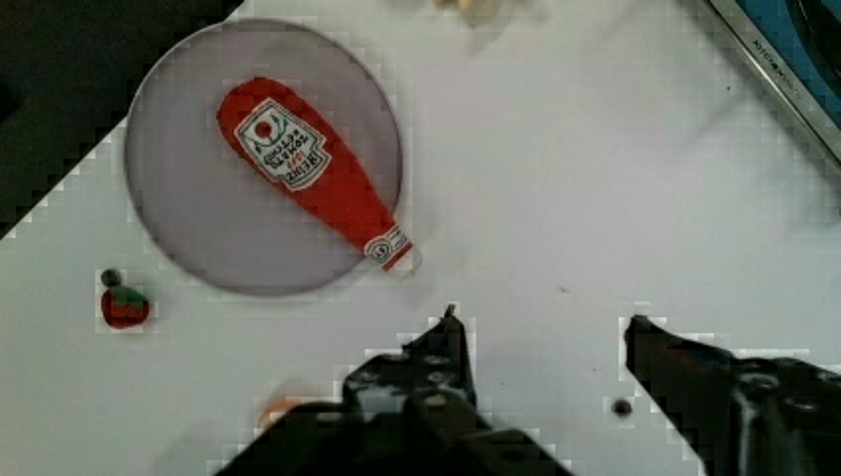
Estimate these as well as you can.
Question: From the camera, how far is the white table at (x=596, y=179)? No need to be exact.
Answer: 21 inches

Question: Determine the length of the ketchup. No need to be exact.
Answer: 8 inches

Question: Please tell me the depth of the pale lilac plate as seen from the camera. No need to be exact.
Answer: 21 inches

